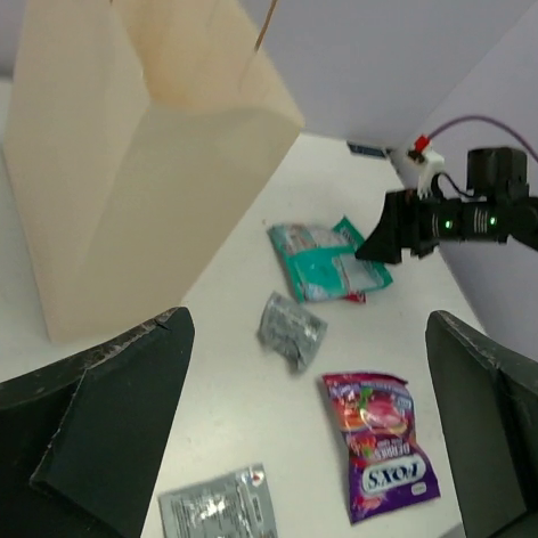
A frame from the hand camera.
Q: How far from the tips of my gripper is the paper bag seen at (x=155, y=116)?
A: 17.2 cm
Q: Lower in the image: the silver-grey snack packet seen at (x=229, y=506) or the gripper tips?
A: the silver-grey snack packet seen at (x=229, y=506)
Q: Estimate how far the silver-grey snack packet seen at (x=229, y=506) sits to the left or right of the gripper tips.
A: left 8.7 cm
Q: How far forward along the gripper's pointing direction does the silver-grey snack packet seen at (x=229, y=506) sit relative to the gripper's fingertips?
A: 1.4 cm
